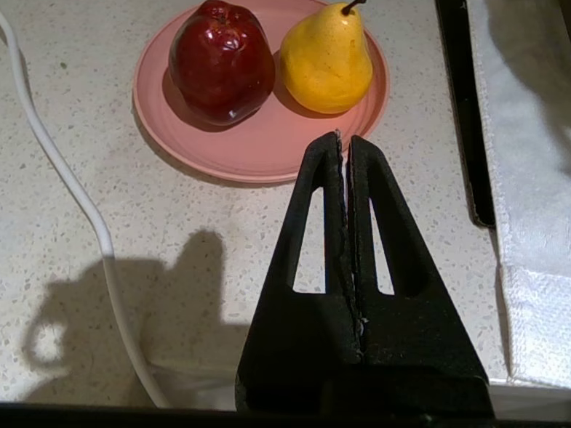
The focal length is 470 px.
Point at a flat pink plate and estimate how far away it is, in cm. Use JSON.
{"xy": [262, 145], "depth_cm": 33.5}
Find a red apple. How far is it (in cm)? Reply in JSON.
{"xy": [221, 61], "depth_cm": 28.7}
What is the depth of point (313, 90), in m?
0.330
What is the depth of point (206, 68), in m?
0.288
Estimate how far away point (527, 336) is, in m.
0.272
